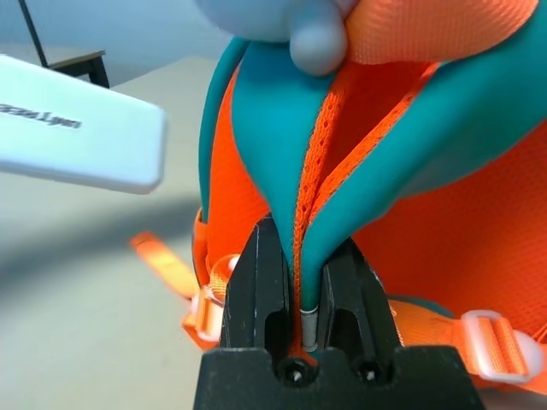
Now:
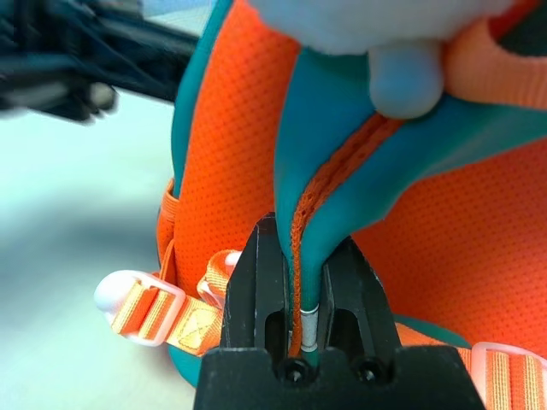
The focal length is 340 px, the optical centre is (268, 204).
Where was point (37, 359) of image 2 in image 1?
out of view
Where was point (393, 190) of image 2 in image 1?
on the gripper
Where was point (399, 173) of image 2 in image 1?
on the gripper
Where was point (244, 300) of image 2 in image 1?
on the gripper
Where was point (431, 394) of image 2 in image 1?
on the gripper
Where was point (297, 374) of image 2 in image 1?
on the gripper
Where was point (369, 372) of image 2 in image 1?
on the gripper
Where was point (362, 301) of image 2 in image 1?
on the gripper
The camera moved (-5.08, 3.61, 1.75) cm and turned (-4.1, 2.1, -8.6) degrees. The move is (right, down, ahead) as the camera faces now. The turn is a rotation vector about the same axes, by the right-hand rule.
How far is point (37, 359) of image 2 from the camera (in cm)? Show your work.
Same point in image 1: out of view, so can't triangulate
Depth by eye ≈ 18.5 cm
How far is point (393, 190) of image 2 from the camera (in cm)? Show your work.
Same point in image 1: it moves with the camera, so can't triangulate
Depth by eye ≈ 8.0 cm
